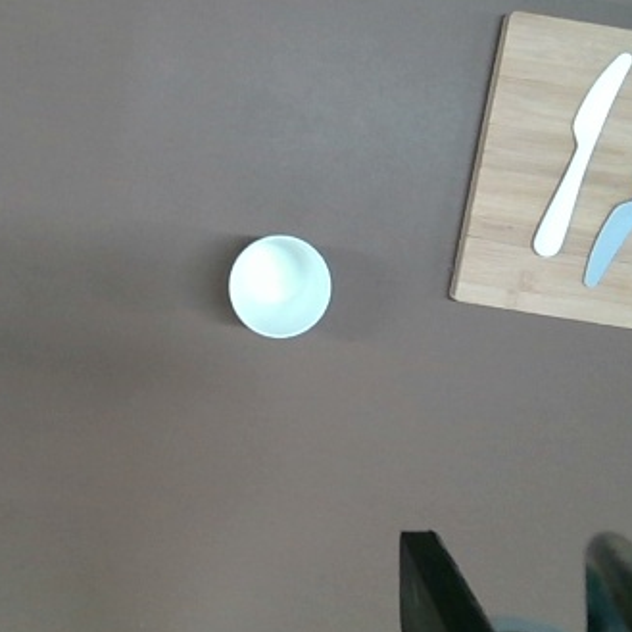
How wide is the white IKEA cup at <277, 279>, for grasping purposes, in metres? Approx. 0.082 metres
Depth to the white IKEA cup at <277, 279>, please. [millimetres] Approx. 622 millimetres
